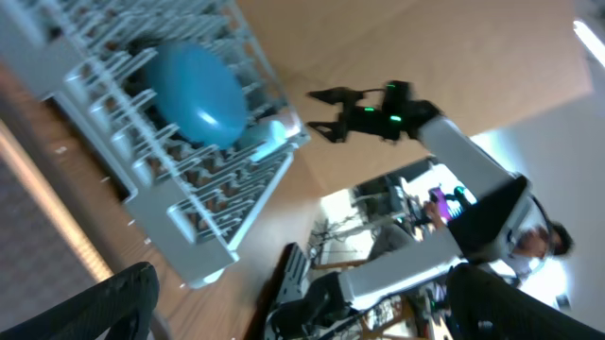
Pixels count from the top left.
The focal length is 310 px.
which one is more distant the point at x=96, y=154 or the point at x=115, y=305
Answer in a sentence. The point at x=96, y=154 is deeper.
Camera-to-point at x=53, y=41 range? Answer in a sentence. It's 33.2 centimetres away.
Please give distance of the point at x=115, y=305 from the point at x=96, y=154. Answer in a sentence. That's roughly 38.7 centimetres.
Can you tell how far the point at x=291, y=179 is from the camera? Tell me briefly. Maybe 88.2 centimetres.
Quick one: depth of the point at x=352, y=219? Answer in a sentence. The point at x=352, y=219 sits about 325.8 centimetres away.
